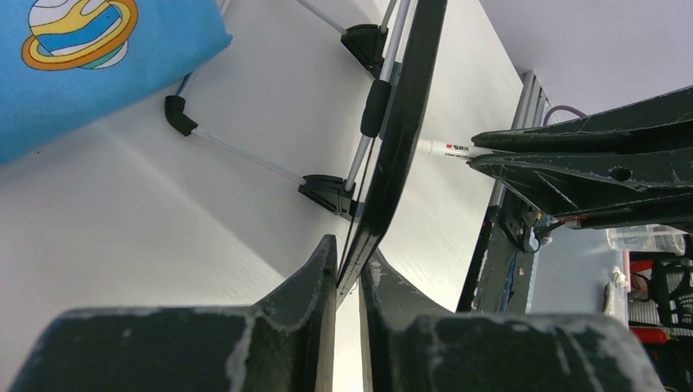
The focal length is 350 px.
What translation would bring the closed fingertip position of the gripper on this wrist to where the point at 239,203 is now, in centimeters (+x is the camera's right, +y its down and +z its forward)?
(-7.3, -1.4, 8.4)

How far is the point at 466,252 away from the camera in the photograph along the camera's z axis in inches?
16.07

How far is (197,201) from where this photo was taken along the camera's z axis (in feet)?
0.706

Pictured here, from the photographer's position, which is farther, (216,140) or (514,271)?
(514,271)

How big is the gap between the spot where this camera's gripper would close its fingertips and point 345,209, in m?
0.133

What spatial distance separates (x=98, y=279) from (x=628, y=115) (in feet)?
0.989

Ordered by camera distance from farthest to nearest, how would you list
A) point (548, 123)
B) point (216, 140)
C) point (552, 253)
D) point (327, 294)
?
point (548, 123) → point (552, 253) → point (216, 140) → point (327, 294)

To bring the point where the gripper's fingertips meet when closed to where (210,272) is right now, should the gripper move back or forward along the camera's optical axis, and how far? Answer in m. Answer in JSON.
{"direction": "forward", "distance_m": 0.063}

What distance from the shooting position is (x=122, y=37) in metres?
0.182

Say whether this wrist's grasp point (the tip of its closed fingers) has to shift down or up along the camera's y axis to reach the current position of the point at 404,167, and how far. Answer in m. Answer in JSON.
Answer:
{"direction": "up", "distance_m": 0.025}

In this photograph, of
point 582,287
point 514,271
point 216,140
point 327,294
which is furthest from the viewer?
point 582,287

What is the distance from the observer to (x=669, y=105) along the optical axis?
0.192m

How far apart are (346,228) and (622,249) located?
2.805 ft

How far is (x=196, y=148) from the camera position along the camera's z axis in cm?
22.1

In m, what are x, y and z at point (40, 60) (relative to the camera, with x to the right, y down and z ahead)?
(-0.142, -0.062, 0.159)

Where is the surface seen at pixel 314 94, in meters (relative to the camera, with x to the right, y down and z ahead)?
(-0.032, -0.086, 0.296)

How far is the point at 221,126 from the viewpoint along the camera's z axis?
235 millimetres

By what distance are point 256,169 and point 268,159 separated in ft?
0.042

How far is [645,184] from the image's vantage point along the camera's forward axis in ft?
0.618

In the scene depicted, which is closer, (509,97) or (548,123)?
(509,97)

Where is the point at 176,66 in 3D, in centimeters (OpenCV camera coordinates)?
(-10.3, -7.6, 20.5)

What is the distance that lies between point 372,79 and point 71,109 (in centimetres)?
25.2

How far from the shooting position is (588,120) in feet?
0.694

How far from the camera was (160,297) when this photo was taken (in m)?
0.191

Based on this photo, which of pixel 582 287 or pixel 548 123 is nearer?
pixel 582 287

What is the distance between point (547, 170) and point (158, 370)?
0.236 metres

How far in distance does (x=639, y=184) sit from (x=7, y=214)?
1.029ft
